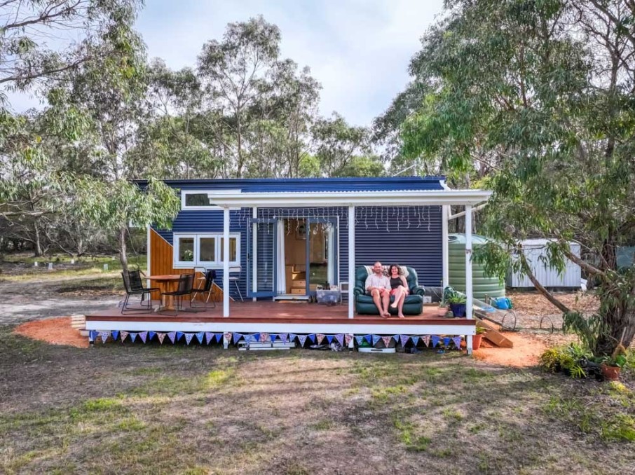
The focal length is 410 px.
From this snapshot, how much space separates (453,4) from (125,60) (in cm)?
633

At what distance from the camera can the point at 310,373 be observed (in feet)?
17.8

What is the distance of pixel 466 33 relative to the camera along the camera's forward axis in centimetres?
593

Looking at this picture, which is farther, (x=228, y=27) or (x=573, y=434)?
(x=228, y=27)

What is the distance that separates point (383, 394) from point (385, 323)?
1.99 meters

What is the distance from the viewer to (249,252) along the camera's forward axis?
31.1ft

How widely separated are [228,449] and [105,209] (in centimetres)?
494

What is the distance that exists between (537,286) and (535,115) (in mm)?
2554

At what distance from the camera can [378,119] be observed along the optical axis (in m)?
21.9

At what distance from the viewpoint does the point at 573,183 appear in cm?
477

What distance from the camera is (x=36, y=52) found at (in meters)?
7.35

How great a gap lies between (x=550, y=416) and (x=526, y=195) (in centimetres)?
251

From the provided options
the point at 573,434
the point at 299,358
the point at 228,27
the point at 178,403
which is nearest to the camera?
the point at 573,434

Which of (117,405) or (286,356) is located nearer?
(117,405)

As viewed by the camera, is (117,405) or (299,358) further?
(299,358)

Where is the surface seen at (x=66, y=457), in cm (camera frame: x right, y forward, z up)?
(-199, 324, -174)

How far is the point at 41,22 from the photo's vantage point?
700cm

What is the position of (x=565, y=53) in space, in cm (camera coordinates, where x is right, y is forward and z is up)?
(323, 531, 239)

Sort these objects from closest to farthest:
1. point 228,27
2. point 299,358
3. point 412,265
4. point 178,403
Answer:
point 178,403 → point 299,358 → point 412,265 → point 228,27

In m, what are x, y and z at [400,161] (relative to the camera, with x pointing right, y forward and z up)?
(4.45, 21.89, 4.08)

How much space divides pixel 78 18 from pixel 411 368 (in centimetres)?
806

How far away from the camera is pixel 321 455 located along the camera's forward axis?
10.7 feet

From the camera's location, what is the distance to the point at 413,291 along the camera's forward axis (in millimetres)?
7223
